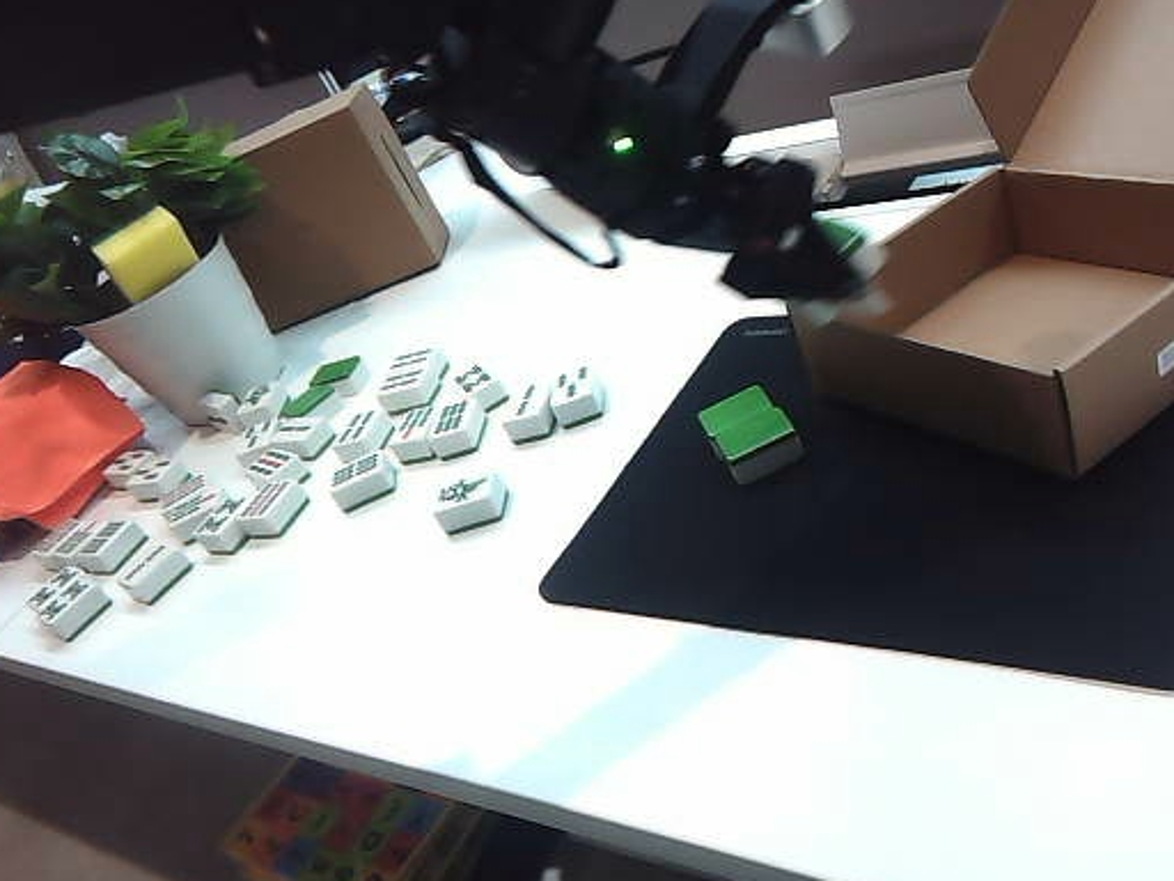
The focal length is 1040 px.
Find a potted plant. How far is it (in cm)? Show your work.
Location: (19, 258)
Endpoints: (90, 339), (187, 124)
Size in the image = sqrt((187 - 90)^2 + (339 - 124)^2) = 236 px
Actual size: about 22.8 cm
Distance from the camera = focal length * actual size / size in the image = 1040 * 22.8 / 236 = 100.5 cm
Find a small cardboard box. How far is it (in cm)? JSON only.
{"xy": [1069, 292], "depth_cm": 64.4}
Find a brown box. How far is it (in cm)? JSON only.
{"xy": [347, 223], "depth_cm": 109.0}
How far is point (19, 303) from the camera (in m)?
0.96
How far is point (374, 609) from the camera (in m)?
0.68
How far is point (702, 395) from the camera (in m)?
0.72
